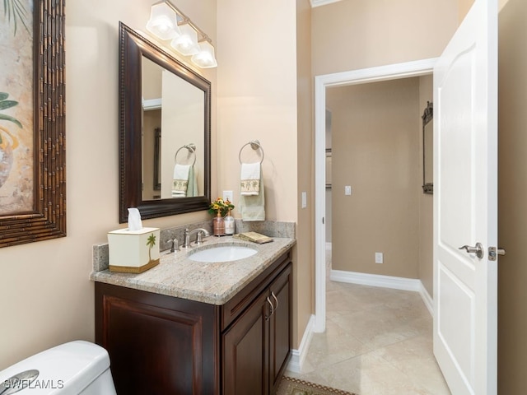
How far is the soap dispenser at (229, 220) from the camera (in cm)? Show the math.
Opposite edges: (228, 210), (230, 235)
Real size ≈ 17.2 cm
Size in pixels = √((230 − 228)² + (235 − 210)²) = 25 px
Focal length ≈ 260 px
Distance = focal length × real size ÷ size in pixels = 260 × 17.2 ÷ 25 = 178.9 cm
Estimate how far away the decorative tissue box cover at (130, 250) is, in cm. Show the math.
Opposite edges: (108, 250), (159, 250)
Real size ≈ 20.5 cm
Size in pixels = 159 − 108 = 51 px
Distance = focal length × real size ÷ size in pixels = 260 × 20.5 ÷ 51 = 104.5 cm
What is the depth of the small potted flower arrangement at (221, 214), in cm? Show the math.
Opposite edges: (221, 197), (220, 236)
Real size ≈ 26.5 cm
Size in pixels = √((221 − 220)² + (236 − 197)²) = 39 px
Distance = focal length × real size ÷ size in pixels = 260 × 26.5 ÷ 39 = 176.7 cm
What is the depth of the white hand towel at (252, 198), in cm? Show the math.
Opposite edges: (251, 163), (252, 221)
Real size ≈ 38.0 cm
Size in pixels = √((252 − 251)² + (221 − 163)²) = 58 px
Distance = focal length × real size ÷ size in pixels = 260 × 38.0 ÷ 58 = 170.3 cm
